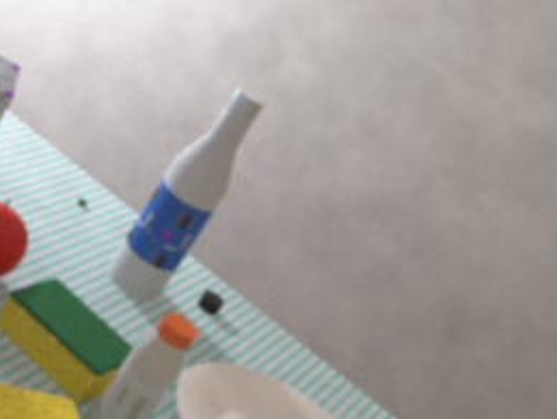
Give me the depth of the bottle located at x=141, y=383. In metres, please. Answer in a sentence. Answer: The bottle located at x=141, y=383 has a depth from the camera of 1.05 metres.
Find the difference in distance from the camera, the spot at pixel x=184, y=217 versus the sponge located at x=63, y=338. In metres, please. Answer in a sentence. Answer: The camera's distance to the spot at pixel x=184, y=217 is greater than its distance to the sponge located at x=63, y=338 by 0.18 metres.
Could you work out the distance between the sponge located at x=63, y=338 and the bottle located at x=141, y=383 in metres? Answer in a sentence. Answer: The vector from the sponge located at x=63, y=338 to the bottle located at x=141, y=383 has a length of 0.09 metres.
For the log: distance between the spot at pixel x=44, y=338 and the spot at pixel x=65, y=266 in metres? Answer in a sentence. Answer: The spot at pixel x=44, y=338 and the spot at pixel x=65, y=266 sit about 0.19 metres from each other.
Please give distance of the spot at pixel x=115, y=363 from the spot at pixel x=184, y=217. In metres, please. Answer in a sentence. Answer: Taking depth into account, the spot at pixel x=115, y=363 and the spot at pixel x=184, y=217 are 0.21 metres apart.
